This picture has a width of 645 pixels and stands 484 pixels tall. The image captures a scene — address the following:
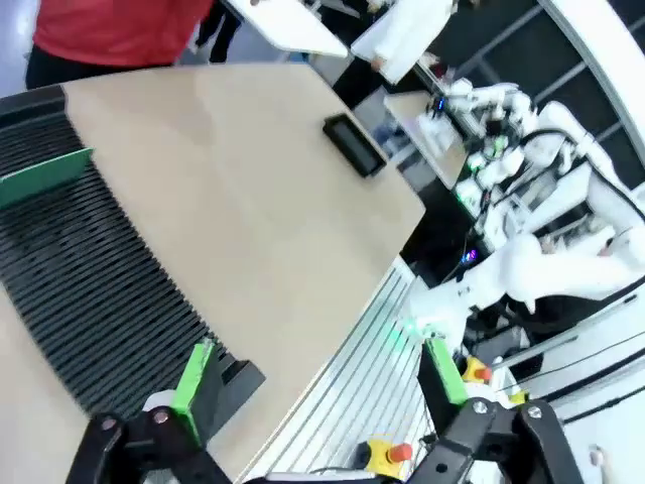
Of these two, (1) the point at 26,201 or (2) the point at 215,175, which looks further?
(2) the point at 215,175

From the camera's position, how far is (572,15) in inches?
113.73

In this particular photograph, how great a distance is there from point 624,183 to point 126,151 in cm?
541.3

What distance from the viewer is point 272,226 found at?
591mm

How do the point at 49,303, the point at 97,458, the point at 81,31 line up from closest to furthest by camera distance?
the point at 97,458, the point at 49,303, the point at 81,31

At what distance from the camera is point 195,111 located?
0.599 metres

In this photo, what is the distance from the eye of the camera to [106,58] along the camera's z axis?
54.8 centimetres

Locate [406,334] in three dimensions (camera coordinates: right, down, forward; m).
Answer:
(0.230, 0.236, 0.958)

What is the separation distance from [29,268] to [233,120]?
47.9 cm

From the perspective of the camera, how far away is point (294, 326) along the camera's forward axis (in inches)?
20.45

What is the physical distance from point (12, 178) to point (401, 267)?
102.5 cm

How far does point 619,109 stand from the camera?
126.92 inches

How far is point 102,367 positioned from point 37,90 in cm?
36.1

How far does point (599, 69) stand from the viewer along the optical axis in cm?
307.6

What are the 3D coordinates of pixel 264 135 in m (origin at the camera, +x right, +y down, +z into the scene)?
(-0.116, -0.225, 0.705)

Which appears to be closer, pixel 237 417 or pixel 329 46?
pixel 237 417

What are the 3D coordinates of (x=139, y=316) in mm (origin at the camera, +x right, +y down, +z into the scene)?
(-191, 72, 346)

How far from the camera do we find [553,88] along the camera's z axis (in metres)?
3.638

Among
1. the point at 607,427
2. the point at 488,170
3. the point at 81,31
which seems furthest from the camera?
the point at 607,427

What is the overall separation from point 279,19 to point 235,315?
46.69 inches

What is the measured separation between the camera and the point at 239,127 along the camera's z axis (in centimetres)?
66.3

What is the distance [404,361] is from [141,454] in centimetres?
88.4

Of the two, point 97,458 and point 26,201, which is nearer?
point 97,458
